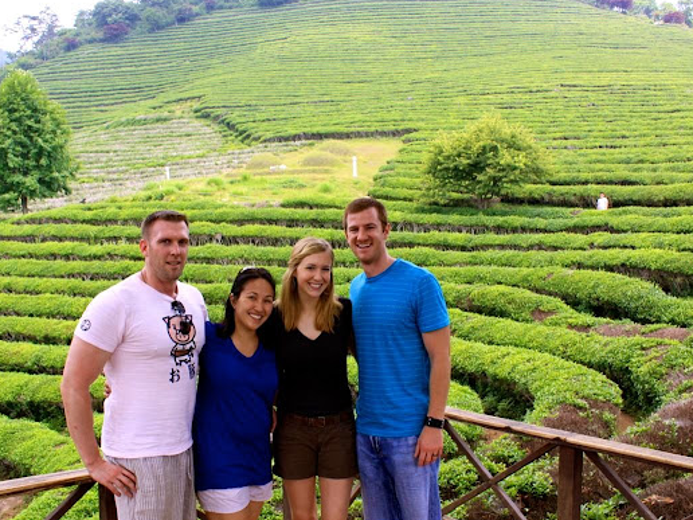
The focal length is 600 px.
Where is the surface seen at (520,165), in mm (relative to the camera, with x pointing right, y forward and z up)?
(6552, 22994, 3549)

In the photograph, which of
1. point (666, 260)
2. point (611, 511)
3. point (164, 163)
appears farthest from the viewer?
point (164, 163)

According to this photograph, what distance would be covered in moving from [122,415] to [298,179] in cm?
2758

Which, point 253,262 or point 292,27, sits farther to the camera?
point 292,27

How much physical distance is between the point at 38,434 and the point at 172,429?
32.4 ft

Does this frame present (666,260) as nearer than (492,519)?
No

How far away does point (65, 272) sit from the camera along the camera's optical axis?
20.9m

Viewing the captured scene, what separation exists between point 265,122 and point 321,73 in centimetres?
1691

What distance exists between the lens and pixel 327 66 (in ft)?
205

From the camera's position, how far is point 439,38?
229ft

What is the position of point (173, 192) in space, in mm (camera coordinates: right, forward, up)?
(-8317, 28877, 3236)

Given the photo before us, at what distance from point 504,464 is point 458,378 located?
4943 mm

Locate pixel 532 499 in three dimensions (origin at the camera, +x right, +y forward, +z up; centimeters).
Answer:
(195, 641, -251)

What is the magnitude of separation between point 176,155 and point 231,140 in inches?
189

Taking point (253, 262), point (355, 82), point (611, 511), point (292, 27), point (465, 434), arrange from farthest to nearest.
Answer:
1. point (292, 27)
2. point (355, 82)
3. point (253, 262)
4. point (465, 434)
5. point (611, 511)

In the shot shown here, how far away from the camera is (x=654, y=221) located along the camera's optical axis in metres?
19.5

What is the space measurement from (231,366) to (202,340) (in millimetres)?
231

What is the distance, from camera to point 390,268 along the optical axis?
359 cm

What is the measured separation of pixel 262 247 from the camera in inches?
850

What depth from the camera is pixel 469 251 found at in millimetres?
20267

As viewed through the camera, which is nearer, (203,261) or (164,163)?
(203,261)

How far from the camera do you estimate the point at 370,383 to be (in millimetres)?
3586

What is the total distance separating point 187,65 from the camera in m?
71.7
